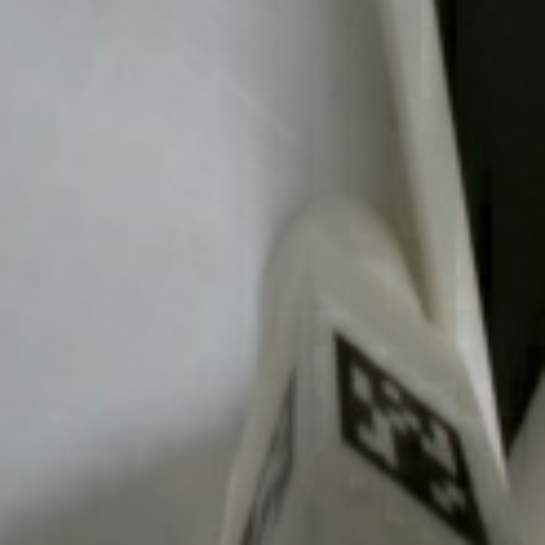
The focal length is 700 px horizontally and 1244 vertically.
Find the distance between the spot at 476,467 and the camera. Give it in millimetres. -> about 96 millimetres
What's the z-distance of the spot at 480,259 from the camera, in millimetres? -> about 147 millimetres
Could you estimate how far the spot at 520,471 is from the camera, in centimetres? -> about 14.8 centimetres
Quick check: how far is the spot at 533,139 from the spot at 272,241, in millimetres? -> about 56 millimetres
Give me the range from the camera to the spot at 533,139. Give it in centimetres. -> about 14.3 centimetres
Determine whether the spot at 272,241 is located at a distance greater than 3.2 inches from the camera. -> yes
